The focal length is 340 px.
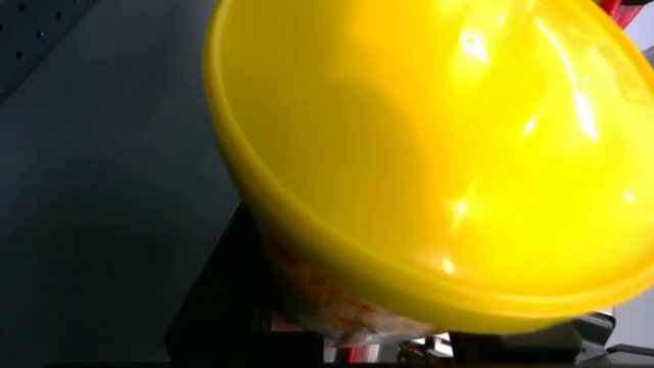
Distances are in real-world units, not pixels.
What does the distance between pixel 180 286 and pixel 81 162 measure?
4.51 inches

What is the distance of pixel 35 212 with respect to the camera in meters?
0.21

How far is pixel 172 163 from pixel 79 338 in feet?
0.40

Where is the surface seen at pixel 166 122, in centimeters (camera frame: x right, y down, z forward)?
(-12.6, -5.3, 26.3)

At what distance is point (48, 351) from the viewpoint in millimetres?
186

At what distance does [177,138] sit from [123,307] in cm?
12.4

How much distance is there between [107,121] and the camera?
25.3 centimetres

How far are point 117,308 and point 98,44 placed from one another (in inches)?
8.78

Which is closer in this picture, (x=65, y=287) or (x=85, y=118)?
(x=65, y=287)

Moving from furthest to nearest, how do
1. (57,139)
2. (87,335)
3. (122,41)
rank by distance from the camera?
(122,41)
(57,139)
(87,335)

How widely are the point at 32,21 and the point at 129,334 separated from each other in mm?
254

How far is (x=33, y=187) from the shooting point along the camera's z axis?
22.0 centimetres

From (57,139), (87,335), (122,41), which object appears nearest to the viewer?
(87,335)

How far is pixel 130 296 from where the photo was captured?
20.6 centimetres

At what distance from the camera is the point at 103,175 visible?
23.3 centimetres

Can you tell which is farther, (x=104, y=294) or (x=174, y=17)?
(x=174, y=17)

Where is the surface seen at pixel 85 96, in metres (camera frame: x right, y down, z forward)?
(-0.188, -0.073, 0.259)

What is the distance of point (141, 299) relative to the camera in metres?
0.21

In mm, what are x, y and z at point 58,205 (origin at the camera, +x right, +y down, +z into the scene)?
(-176, 10, 219)

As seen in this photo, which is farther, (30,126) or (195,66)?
(195,66)

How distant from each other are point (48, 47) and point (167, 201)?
0.18 meters

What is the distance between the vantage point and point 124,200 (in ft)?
0.75

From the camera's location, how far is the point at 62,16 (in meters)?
0.29
